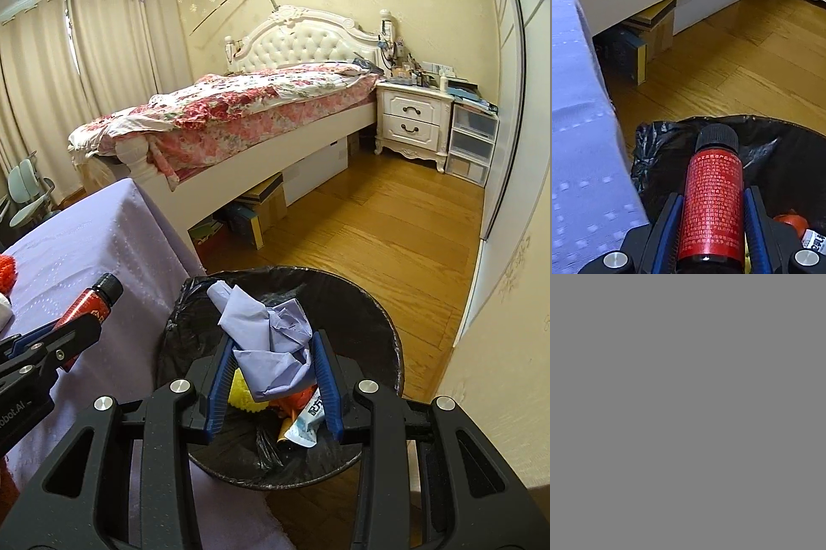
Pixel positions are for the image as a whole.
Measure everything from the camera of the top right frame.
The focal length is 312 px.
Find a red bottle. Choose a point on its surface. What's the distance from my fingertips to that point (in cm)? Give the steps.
Where the fingertips would meet: pixel (710, 205), depth ≈ 13.1 cm
Red bottle: pixel (710, 207), depth ≈ 10.9 cm
Ahead = object depth - fingertip depth = 10.9 - 13.1 = -2.2 cm
Right of the fingertips ≈ 0.0 cm
Down from the fingertips ≈ -0.5 cm
Distance = sqrt(ahead^2 + right^2 + down^2) = sqrt((-2.2)^2 + 0.0^2 + (-0.5)^2) = 2.3 cm
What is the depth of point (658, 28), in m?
1.081
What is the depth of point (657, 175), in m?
0.308
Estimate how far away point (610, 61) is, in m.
1.073
